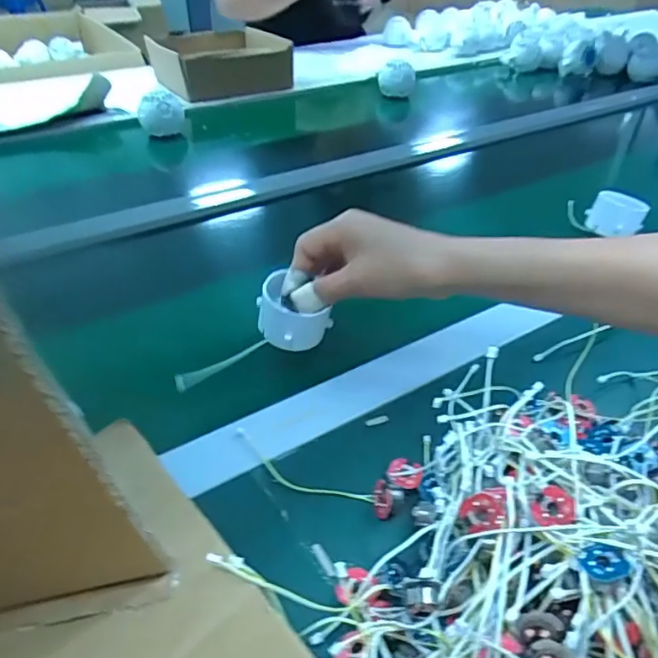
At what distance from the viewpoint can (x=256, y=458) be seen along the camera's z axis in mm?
332

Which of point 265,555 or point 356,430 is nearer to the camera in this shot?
point 265,555

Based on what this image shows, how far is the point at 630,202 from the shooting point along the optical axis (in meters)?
0.567

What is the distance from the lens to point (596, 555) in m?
0.233

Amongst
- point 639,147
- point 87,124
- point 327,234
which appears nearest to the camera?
point 327,234

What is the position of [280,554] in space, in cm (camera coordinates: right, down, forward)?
(-2.7, 12.3, 29.1)

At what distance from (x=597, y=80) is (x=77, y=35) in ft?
4.297

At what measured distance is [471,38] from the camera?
48.01 inches

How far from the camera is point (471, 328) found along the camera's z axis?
43.9 cm

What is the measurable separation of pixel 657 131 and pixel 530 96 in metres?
0.267

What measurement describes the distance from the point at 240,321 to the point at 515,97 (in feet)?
3.290

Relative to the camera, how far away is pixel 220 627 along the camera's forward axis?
208mm

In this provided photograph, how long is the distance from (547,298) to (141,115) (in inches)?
26.67

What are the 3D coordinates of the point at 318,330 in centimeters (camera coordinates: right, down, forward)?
(-0.8, 0.2, 39.1)

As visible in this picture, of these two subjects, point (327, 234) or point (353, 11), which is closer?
point (327, 234)

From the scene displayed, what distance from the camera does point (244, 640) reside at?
7.99 inches

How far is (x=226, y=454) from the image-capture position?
0.335 meters

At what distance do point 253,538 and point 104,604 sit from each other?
9.3 cm

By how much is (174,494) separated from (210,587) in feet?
0.169

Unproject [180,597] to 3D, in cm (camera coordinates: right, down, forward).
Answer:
(-6.1, 11.0, 21.8)

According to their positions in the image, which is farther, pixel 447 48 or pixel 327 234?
pixel 447 48

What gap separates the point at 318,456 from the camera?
1.116 ft

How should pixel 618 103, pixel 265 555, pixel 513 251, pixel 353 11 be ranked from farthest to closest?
1. pixel 353 11
2. pixel 618 103
3. pixel 513 251
4. pixel 265 555
